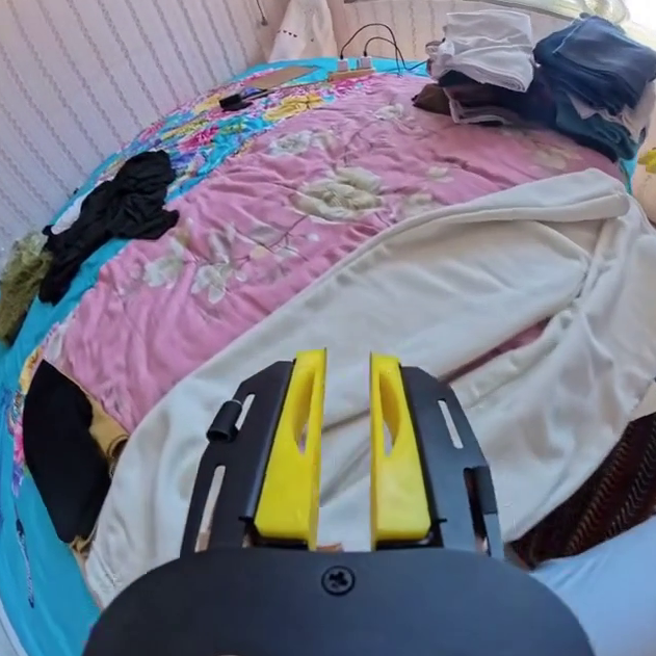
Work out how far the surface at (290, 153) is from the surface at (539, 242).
48 cm
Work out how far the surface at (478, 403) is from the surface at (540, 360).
9 cm
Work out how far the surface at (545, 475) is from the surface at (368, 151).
57 cm
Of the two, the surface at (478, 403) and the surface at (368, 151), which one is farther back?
The farther one is the surface at (368, 151).
